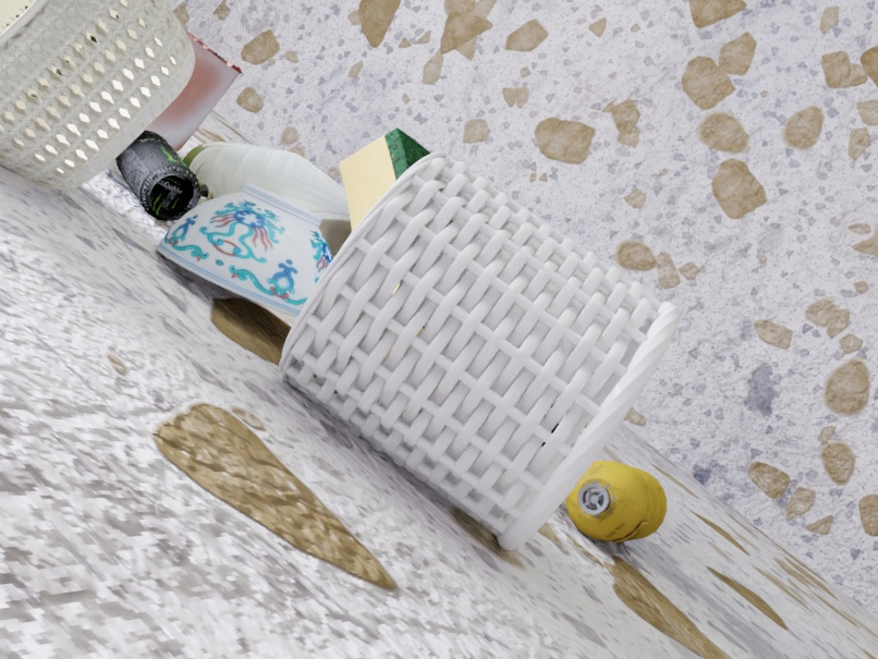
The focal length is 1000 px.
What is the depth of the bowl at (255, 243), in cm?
77.3
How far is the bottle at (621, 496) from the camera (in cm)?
90.5
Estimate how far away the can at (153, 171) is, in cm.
90.6
